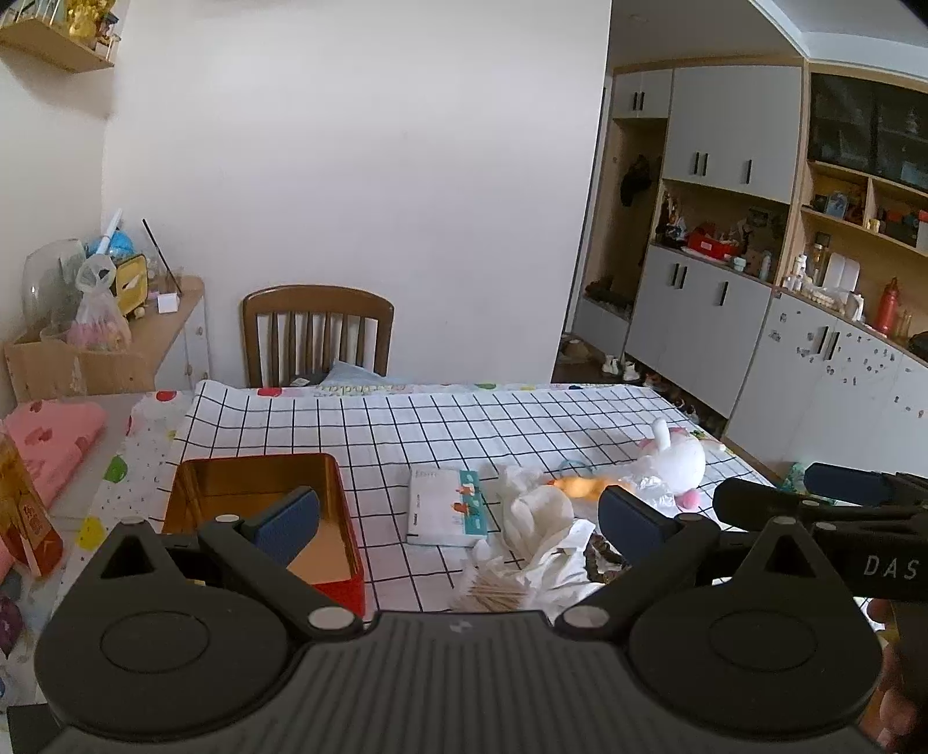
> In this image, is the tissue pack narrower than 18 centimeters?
Yep
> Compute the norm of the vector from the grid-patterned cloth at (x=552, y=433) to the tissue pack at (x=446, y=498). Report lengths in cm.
27
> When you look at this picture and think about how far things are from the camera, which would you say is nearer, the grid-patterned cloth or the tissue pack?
tissue pack
